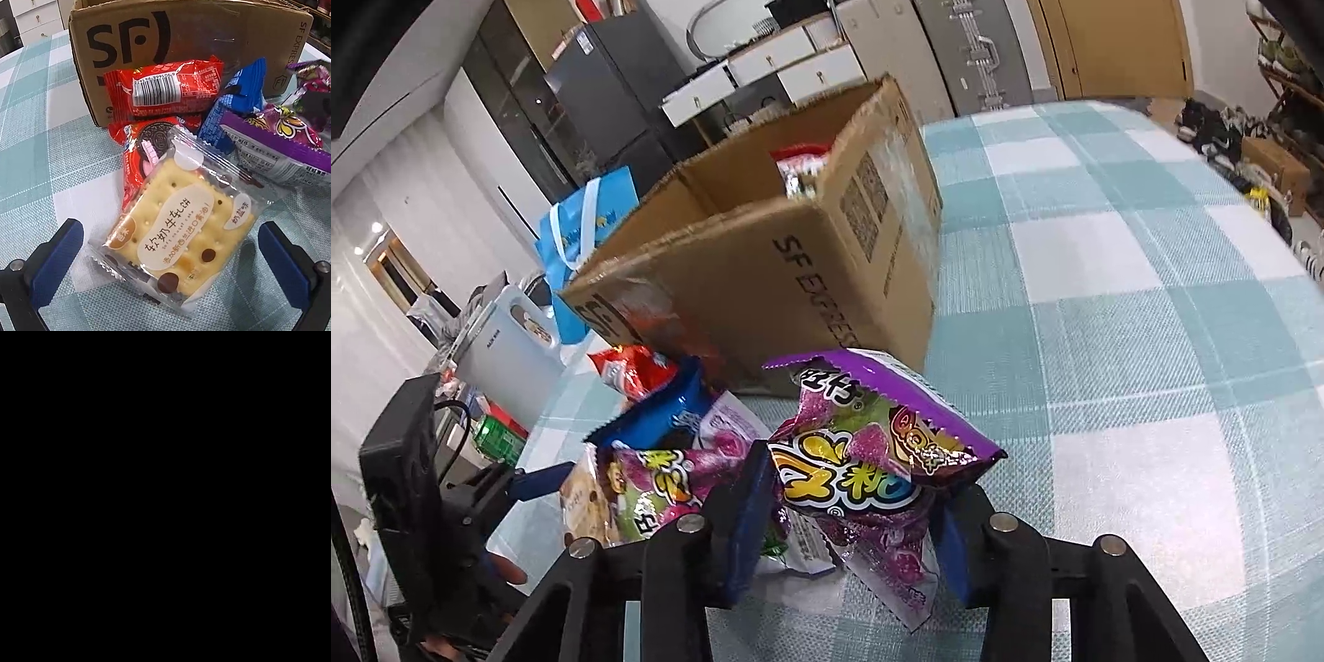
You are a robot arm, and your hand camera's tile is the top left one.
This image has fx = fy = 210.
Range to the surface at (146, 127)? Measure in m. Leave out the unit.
0.134
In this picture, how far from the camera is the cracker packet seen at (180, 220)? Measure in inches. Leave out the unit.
3.8
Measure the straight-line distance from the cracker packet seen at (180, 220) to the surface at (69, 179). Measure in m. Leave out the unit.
0.096
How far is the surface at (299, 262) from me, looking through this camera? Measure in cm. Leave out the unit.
6.6
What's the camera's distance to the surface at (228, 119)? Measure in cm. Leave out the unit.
10.7
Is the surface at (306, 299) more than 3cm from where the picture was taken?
yes
